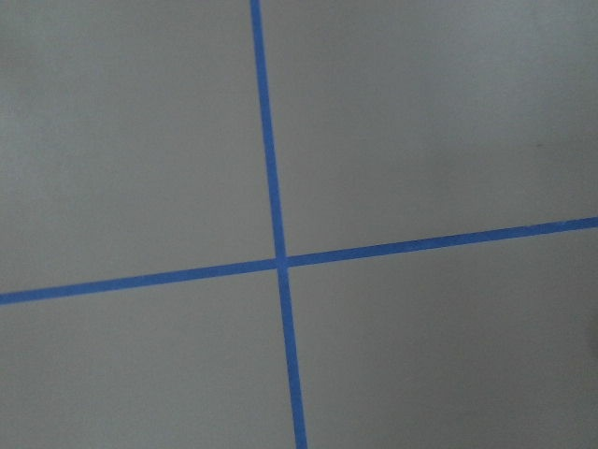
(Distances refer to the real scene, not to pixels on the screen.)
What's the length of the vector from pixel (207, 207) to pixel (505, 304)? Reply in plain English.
A straight line from pixel (207, 207) to pixel (505, 304) would be 30.7 cm long.
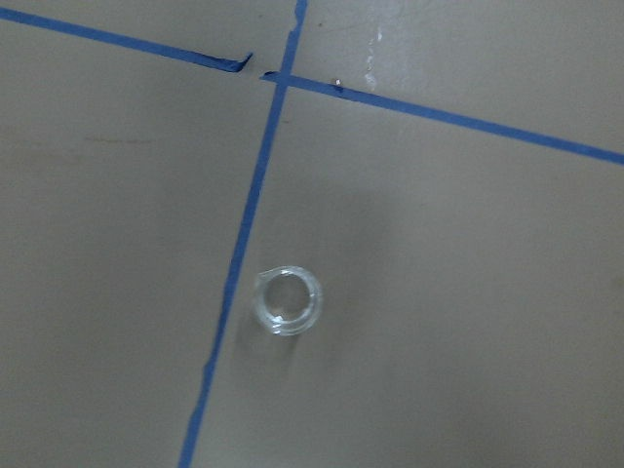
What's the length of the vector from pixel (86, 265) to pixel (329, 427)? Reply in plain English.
A straight line from pixel (86, 265) to pixel (329, 427) would be 24.4 cm long.
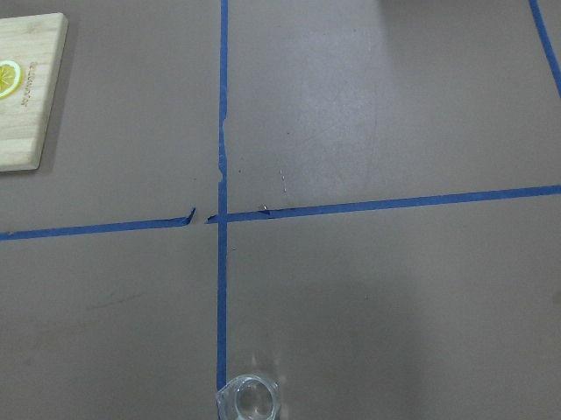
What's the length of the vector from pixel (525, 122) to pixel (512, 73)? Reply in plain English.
A straight line from pixel (525, 122) to pixel (512, 73) would be 6.6 cm long.
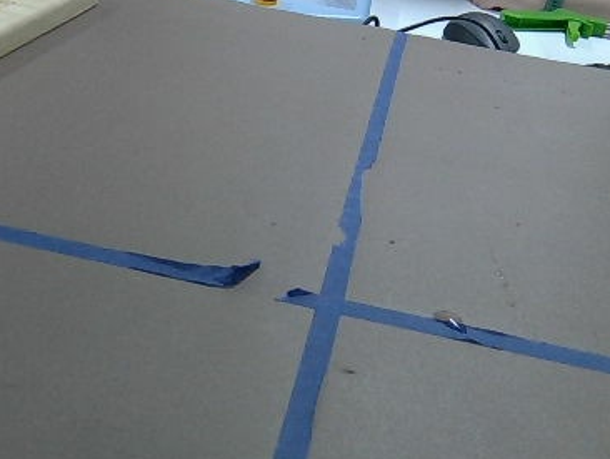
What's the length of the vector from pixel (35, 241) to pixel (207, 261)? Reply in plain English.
A straight line from pixel (35, 241) to pixel (207, 261) would be 7.0 cm long.
